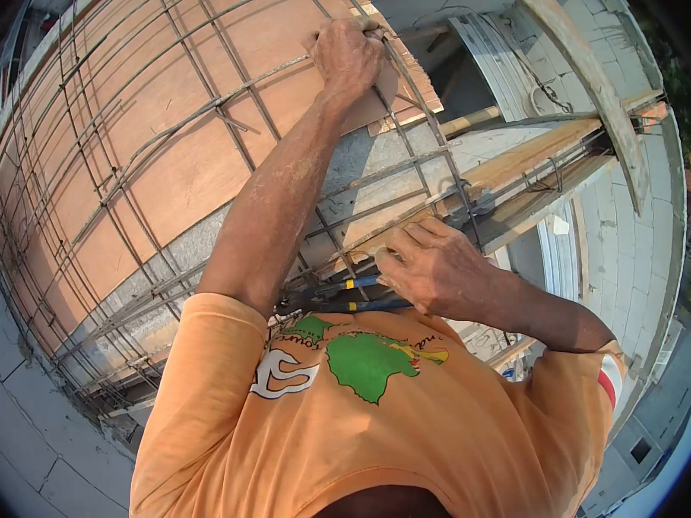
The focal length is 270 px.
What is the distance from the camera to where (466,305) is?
0.219m

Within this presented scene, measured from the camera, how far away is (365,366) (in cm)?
20.9

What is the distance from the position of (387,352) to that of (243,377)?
0.132 metres

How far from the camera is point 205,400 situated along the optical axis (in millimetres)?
148

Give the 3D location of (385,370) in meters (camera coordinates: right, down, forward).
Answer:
(0.034, 0.093, 0.206)

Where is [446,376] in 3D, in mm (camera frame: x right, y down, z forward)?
(91, 105, 208)

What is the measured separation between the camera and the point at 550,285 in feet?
5.602

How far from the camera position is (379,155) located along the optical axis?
1.057 ft

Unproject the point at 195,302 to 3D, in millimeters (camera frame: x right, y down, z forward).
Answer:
(-124, 37, 193)

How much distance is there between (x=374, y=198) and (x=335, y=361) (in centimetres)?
21.3

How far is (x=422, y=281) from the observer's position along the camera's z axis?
22.3 cm

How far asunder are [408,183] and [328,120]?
155mm

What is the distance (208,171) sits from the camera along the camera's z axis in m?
0.296

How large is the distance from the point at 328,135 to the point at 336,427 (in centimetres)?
23.5

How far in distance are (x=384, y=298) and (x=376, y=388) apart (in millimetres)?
198

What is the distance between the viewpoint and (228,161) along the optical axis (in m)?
0.298

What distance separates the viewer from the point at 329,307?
36.2 cm

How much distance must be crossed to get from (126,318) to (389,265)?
443 millimetres
